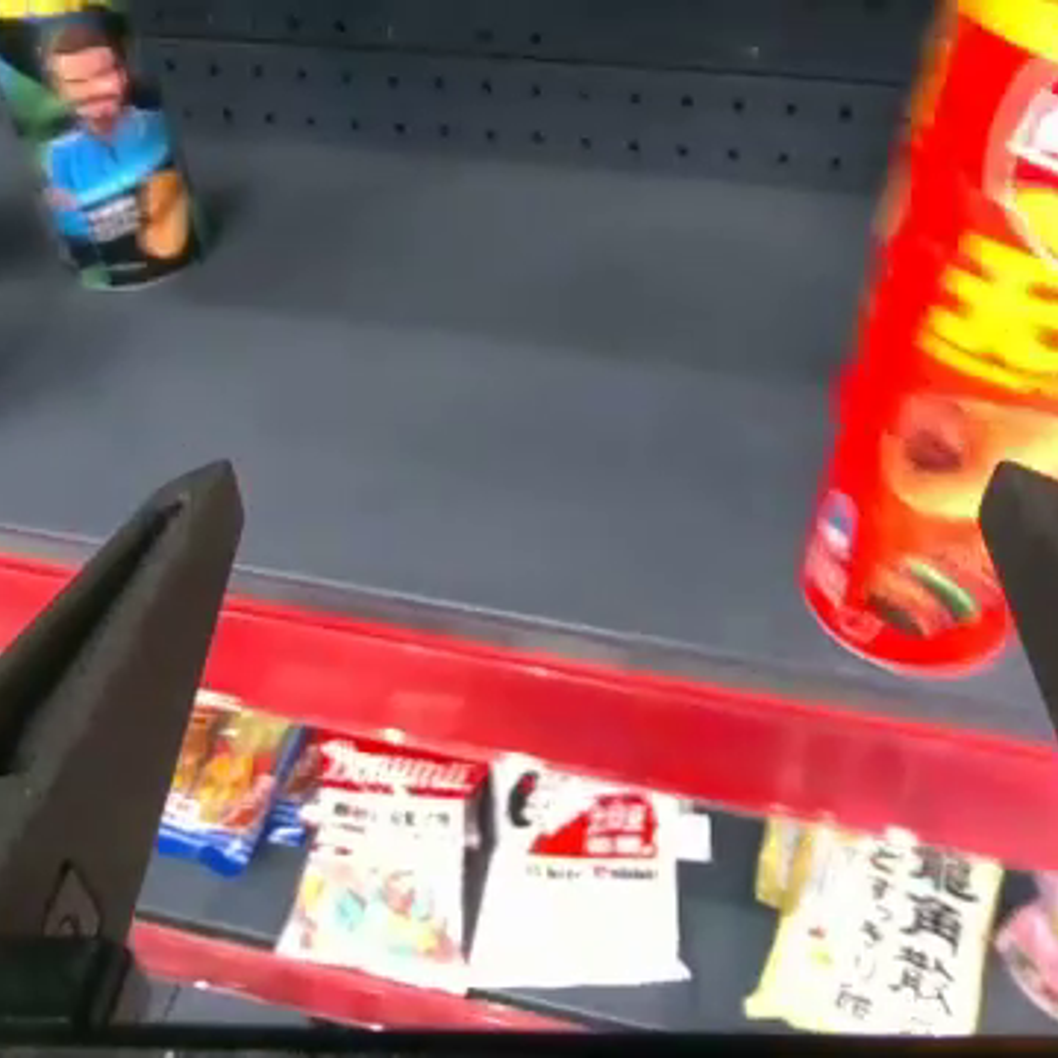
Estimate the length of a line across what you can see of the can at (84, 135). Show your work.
Physical span ≈ 5.2 cm
Opposite edges: (34, 155), (160, 106)
Span in the image = √((160 − 34)² + (155 − 106)²) = 135 px
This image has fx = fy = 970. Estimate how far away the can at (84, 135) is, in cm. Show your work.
Depth = focal length × physical span ÷ span in the image = 970 × 5.2 ÷ 135 = 37.4 cm
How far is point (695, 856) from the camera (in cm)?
65.1
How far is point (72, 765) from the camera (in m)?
0.081
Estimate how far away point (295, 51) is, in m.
0.487
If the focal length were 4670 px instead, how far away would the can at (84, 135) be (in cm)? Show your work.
Depth = focal length × physical span ÷ span in the image = 4670 × 5.2 ÷ 135 = 179.9 cm
